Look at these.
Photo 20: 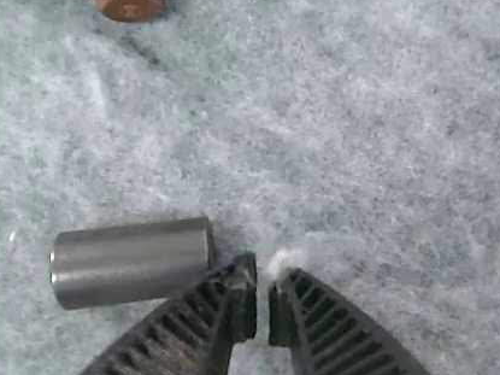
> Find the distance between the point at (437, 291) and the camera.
About 0.139 meters.
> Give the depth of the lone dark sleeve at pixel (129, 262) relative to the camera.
It's about 0.131 meters away.
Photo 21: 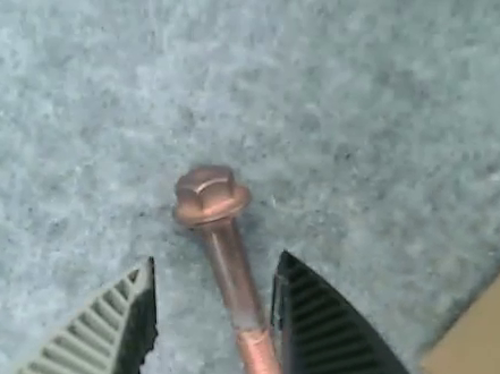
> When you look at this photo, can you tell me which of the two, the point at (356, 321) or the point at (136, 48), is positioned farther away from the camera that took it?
The point at (136, 48), by depth.
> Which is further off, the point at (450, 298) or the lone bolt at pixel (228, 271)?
The point at (450, 298) is the farther one.
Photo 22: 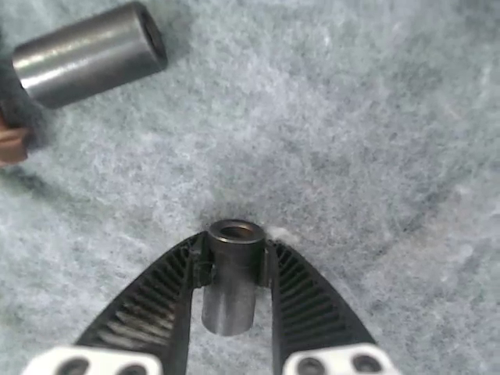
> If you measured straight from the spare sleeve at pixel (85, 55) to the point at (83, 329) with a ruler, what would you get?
Somewhere around 0.102 meters.
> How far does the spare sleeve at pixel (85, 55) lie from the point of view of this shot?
That's 0.090 meters.
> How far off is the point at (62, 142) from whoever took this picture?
Roughly 0.113 meters.
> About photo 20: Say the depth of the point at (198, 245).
Roughly 0.132 meters from the viewpoint.
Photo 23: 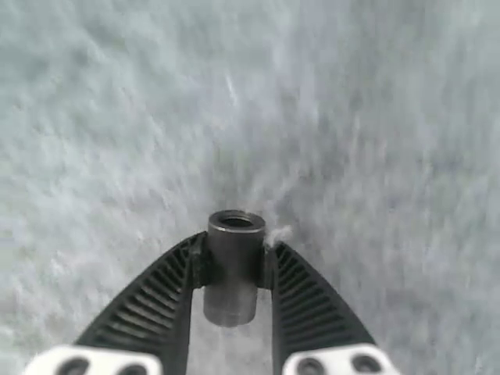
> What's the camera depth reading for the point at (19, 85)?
0.125 meters from the camera.
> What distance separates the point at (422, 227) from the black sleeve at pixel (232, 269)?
About 0.079 meters apart.
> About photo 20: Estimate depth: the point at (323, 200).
It's 0.143 meters away.
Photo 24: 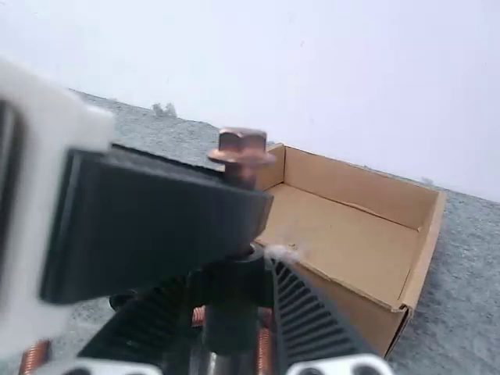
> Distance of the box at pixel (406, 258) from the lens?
0.263 meters, roughly.
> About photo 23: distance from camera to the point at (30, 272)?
The depth is 0.135 meters.
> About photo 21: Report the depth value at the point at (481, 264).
I'd say 0.154 meters.
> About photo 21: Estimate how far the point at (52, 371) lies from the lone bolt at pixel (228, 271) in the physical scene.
I get 0.054 meters.
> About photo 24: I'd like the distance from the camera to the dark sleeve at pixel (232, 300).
Maybe 0.113 meters.
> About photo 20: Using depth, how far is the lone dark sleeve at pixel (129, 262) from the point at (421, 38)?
Around 0.097 meters.
